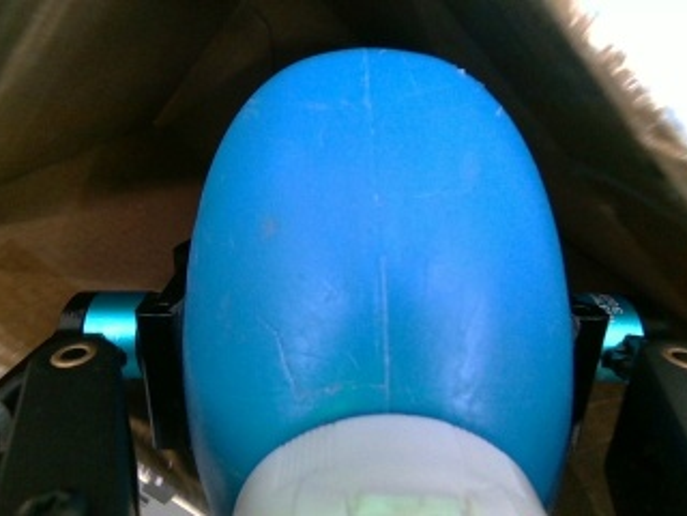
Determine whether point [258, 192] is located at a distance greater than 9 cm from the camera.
no
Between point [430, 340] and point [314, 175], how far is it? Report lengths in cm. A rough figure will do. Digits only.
3
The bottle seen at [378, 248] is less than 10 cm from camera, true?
yes
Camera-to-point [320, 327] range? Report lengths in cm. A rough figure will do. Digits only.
6
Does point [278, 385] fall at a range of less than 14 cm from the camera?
yes
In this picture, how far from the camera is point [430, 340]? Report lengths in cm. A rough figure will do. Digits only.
6
